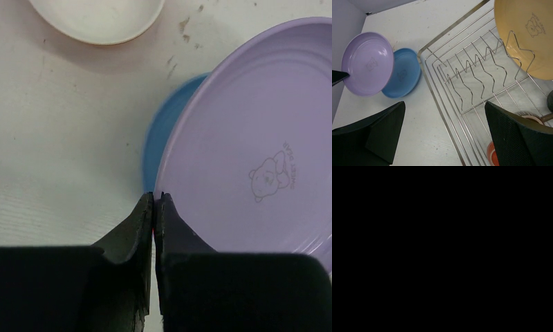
(1) In the actual world, the dish rack at (470, 81) is how far from the surface at (492, 127)? Give it in inches. Round it. Use a full sentence.
Solution: The dish rack at (470, 81) and the surface at (492, 127) are 11 in apart.
(2) Tell me the distance from the viewpoint to the dish rack at (470, 81). Give it in inches. Round it. Use a full sentence.
Solution: Along the camera's viewing axis, the dish rack at (470, 81) is 16 in out.
(3) The surface at (429, 154) is how far from the surface at (388, 109)? Give it in inches. Round it. Use a full sentence.
Solution: Going straight from the surface at (388, 109) to the surface at (429, 154) covers 13 in.
(4) Looking at this photo, what's the depth of the surface at (521, 146)? Give it in inches. Round it. Use a full sentence.
Solution: Along the camera's viewing axis, the surface at (521, 146) is 3 in out.
